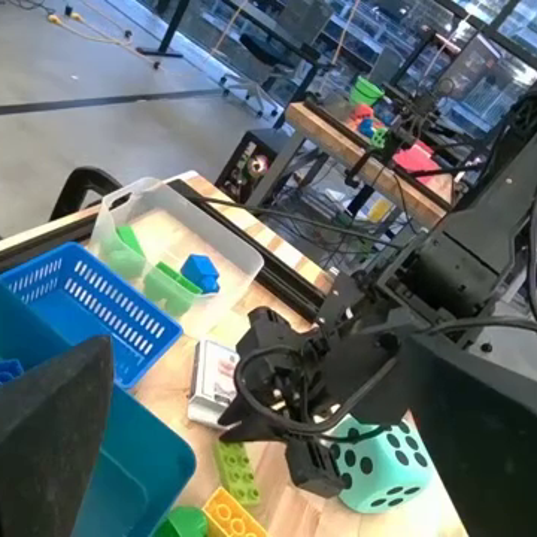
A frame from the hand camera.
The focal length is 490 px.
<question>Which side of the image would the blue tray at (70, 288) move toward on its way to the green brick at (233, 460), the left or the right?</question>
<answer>Right</answer>
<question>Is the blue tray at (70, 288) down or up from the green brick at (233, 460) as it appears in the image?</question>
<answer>Up</answer>
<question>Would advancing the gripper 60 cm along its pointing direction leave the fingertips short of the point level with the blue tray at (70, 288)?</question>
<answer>No</answer>
